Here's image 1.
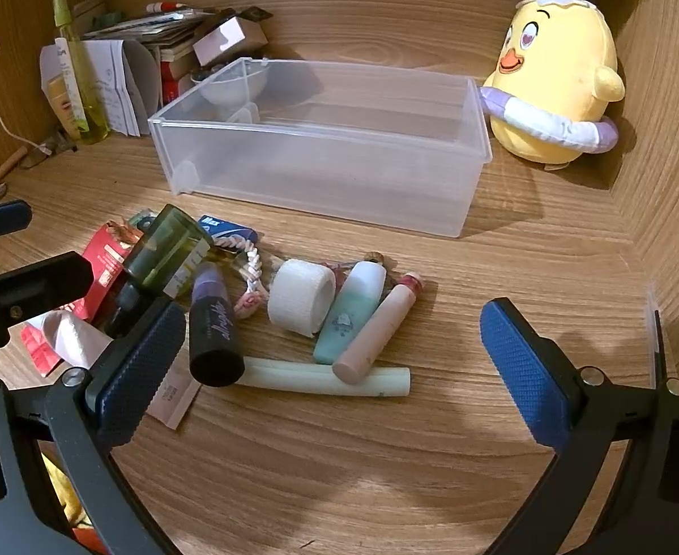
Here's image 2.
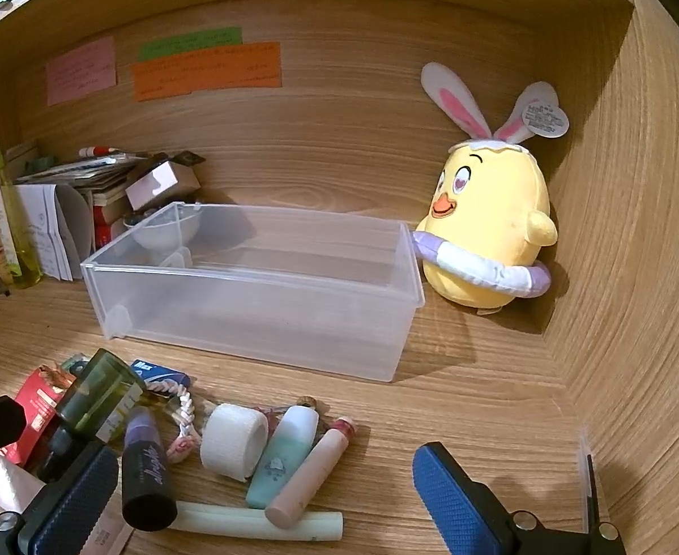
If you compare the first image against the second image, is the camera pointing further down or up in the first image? down
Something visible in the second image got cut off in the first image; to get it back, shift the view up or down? up
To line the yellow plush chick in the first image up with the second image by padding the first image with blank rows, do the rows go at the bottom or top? top
